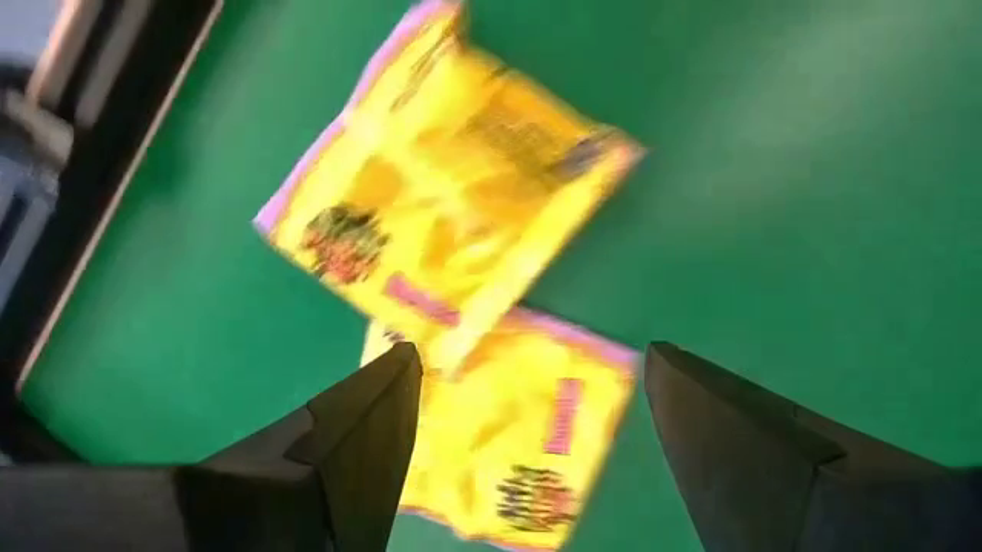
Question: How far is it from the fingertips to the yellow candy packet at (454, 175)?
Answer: roughly 5.7 centimetres

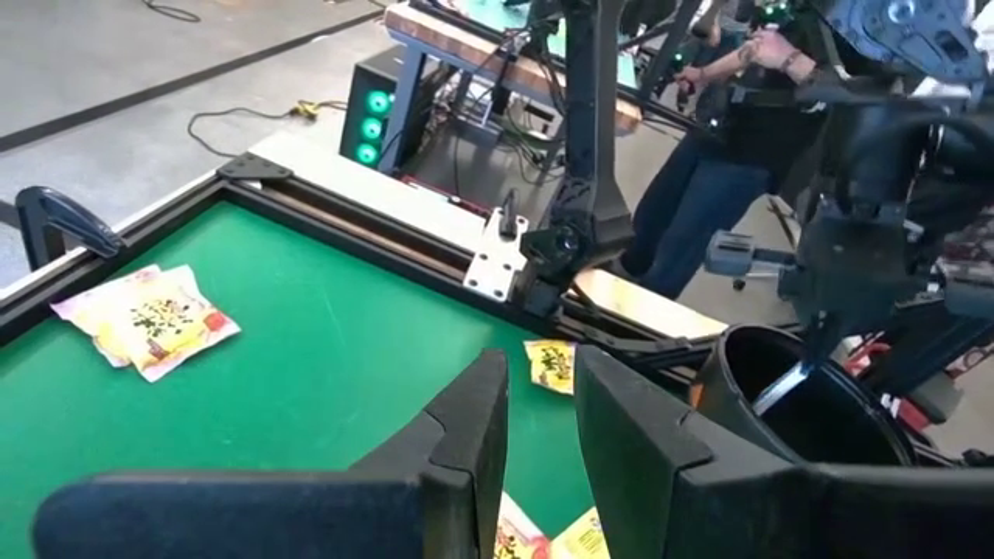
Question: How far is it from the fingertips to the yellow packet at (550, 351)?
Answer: roughly 42.0 centimetres

